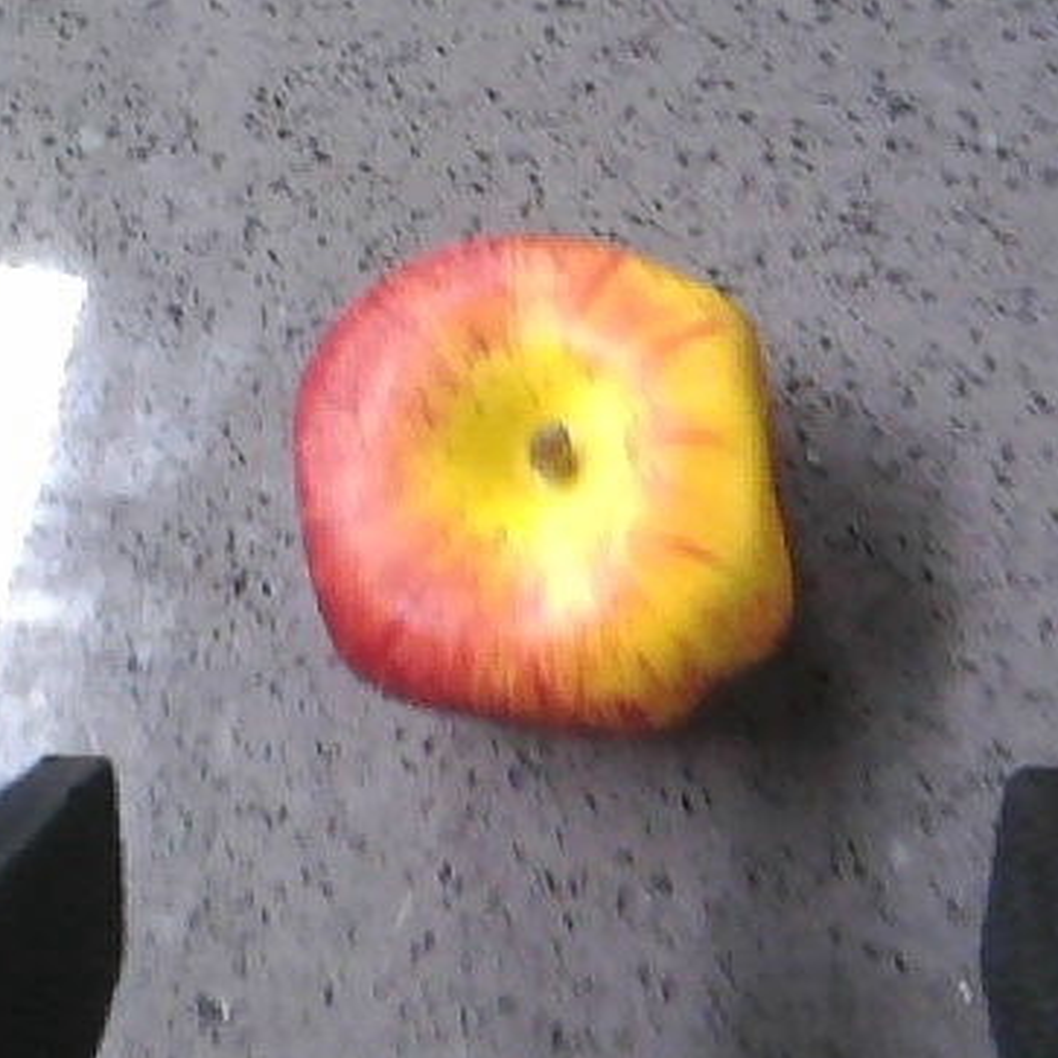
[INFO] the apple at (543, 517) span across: 61 mm
